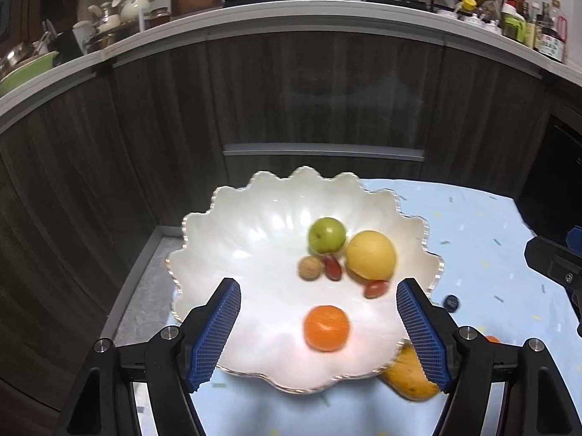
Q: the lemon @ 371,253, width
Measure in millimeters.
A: ~56 mm
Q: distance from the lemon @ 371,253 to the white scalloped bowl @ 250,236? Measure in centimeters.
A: ~16.0 cm
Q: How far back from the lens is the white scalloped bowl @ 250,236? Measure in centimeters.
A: ~33.3 cm
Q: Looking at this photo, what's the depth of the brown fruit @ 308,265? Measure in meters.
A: ~0.287 m
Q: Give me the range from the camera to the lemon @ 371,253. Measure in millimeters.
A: ~271 mm
